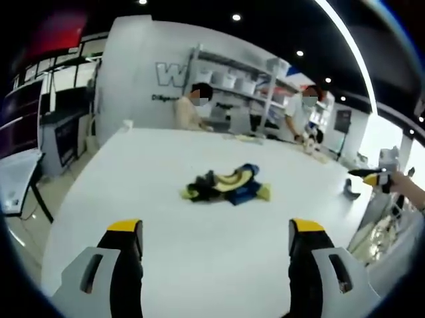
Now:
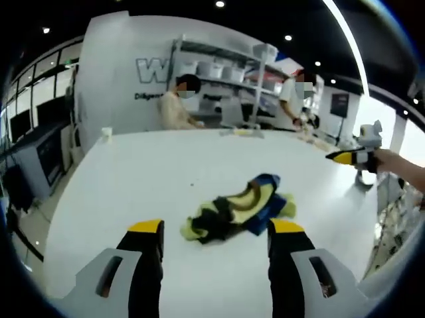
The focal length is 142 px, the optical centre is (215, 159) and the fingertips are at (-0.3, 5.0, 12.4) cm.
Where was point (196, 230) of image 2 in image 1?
[190, 191]
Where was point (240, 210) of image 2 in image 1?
[224, 183]
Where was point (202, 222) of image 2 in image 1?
[195, 186]
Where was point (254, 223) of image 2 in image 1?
[232, 195]
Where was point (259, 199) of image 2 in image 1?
[239, 179]
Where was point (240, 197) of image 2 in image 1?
[227, 177]
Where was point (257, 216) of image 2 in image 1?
[235, 191]
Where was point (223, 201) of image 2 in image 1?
[211, 173]
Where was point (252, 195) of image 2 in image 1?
[235, 177]
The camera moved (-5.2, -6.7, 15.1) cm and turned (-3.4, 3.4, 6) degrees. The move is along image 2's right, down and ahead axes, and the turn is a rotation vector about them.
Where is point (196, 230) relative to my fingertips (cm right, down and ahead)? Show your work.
In image 1: (190, 191)
Lens distortion: too large to triangulate
Depth ≈ 27.7 cm
Right of the camera ≈ -4.2 cm
Down from the camera ≈ 15.3 cm
From the fingertips = (right, down, depth) - fingertips = (-4.2, 15.3, 27.7) - (-0.3, 5.0, 12.4) = (-3.9, 10.3, 15.3) cm
If I closed now, would that point be between the fingertips? no
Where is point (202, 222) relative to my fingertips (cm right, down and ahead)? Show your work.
In image 1: (195, 186)
Lens distortion: too large to triangulate
Depth ≈ 27.3 cm
Right of the camera ≈ -2.8 cm
Down from the camera ≈ 13.3 cm
From the fingertips = (right, down, depth) - fingertips = (-2.8, 13.3, 27.3) - (-0.3, 5.0, 12.4) = (-2.5, 8.3, 14.9) cm
If I closed now, would that point be between the fingertips? no
